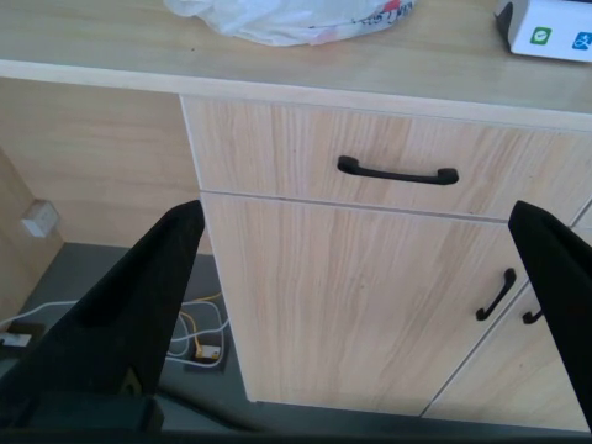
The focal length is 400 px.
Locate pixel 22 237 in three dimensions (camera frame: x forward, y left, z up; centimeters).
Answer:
(125.6, 80.1, -4.6)

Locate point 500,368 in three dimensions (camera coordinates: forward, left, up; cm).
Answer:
(75.1, -39.7, -28.5)

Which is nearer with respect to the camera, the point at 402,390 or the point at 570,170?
the point at 570,170

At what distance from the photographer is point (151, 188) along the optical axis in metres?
1.193

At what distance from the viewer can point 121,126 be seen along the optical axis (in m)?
1.041

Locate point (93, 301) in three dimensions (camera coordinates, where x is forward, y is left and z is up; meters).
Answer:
(0.088, 0.042, -0.017)

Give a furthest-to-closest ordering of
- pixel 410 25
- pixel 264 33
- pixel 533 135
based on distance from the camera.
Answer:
pixel 410 25 → pixel 264 33 → pixel 533 135

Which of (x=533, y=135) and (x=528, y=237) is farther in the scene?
(x=533, y=135)

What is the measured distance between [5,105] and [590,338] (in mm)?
1259

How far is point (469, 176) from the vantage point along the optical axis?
41.3 centimetres

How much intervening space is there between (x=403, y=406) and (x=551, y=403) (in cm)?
33.6

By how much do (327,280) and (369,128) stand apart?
0.892 feet

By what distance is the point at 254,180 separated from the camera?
0.456 m

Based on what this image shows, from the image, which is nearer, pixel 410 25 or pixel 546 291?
pixel 546 291

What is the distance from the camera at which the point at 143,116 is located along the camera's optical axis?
100.8cm

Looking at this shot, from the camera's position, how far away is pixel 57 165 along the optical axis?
1.172 m

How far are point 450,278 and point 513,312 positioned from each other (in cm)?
14.1

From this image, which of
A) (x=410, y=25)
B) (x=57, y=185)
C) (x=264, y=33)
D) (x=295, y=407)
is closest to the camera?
(x=264, y=33)

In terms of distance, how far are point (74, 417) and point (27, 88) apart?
1.146 m

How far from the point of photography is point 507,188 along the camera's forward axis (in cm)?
41.7

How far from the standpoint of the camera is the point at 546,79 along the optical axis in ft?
1.281

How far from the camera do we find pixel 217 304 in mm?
1275
